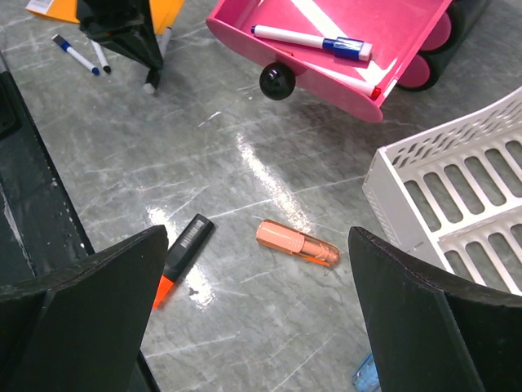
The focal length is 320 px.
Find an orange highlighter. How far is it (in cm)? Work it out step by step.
Pixel: (276, 236)
Edge pixels: (258, 230), (338, 257)
Apparent span = √((338 − 258)² + (257 − 230)²) = 84 px
True span ≈ 8.5 cm
Distance = focal length × true span ÷ apparent span = 320 × 8.5 ÷ 84 = 32.4 cm
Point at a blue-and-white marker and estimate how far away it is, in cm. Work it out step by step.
Pixel: (345, 48)
Edge pixels: (251, 31), (370, 52)
Apparent span = √((370 − 251)² + (52 − 31)²) = 121 px
True span ≈ 10.9 cm
Distance = focal length × true span ÷ apparent span = 320 × 10.9 ÷ 121 = 28.8 cm
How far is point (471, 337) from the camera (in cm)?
5.9
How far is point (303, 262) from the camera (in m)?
0.327
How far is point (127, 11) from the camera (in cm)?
33.4
